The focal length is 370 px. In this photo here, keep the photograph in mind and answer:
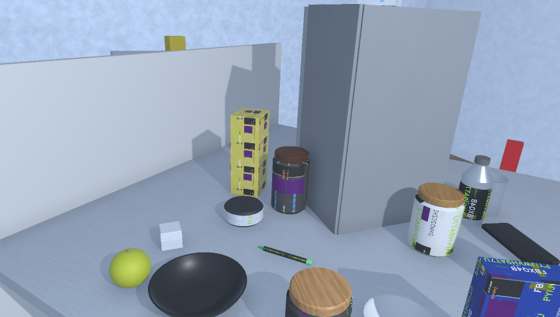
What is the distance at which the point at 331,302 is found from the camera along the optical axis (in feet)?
1.502

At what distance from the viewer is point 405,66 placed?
2.255 feet

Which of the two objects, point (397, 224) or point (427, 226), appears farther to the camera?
point (397, 224)

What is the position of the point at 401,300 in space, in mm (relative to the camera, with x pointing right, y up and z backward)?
(185, -217, -569)

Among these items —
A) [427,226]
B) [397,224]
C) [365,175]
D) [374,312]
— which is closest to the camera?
[374,312]

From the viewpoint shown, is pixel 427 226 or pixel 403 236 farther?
pixel 403 236

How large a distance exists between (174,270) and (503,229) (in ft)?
2.253

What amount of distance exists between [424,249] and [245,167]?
429 millimetres

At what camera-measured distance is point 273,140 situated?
1.337 meters

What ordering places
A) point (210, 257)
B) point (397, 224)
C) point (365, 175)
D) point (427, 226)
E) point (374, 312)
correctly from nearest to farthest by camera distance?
point (374, 312)
point (210, 257)
point (427, 226)
point (365, 175)
point (397, 224)

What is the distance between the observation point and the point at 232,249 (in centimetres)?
71.3

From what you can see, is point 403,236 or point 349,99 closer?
point 349,99

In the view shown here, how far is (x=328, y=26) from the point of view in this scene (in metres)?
0.717

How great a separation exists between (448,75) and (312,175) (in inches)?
13.58

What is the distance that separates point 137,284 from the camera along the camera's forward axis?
1.931 ft

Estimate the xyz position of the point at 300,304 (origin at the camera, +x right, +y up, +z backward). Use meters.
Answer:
(0.026, -0.179, -0.458)

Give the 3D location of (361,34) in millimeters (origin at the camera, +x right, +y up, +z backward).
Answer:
(139, 210, -633)

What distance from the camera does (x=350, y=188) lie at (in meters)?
0.743

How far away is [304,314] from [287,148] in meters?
0.444

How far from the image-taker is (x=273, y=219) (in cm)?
82.3

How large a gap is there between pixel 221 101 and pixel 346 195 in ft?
1.995

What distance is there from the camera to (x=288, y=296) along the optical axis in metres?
0.488

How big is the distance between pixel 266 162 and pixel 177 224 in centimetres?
30.9
